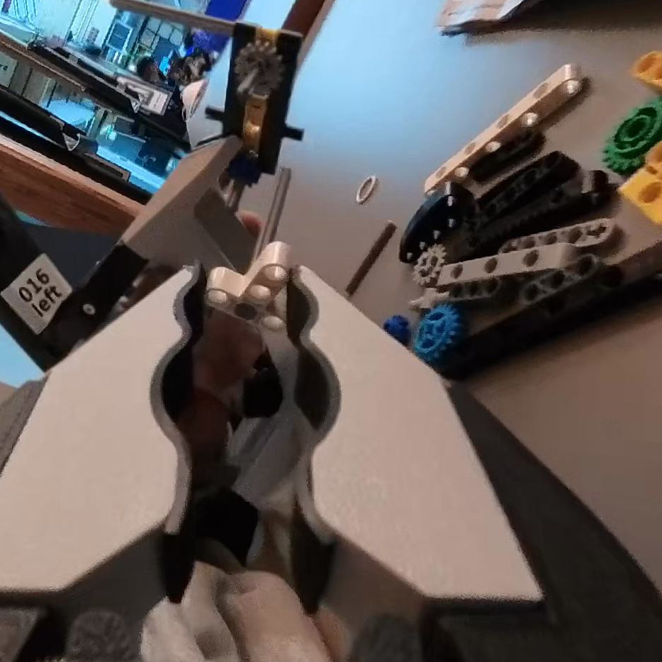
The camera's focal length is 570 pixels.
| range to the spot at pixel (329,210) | 365 millimetres. |
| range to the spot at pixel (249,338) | 293 millimetres. |
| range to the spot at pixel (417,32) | 365 millimetres. |
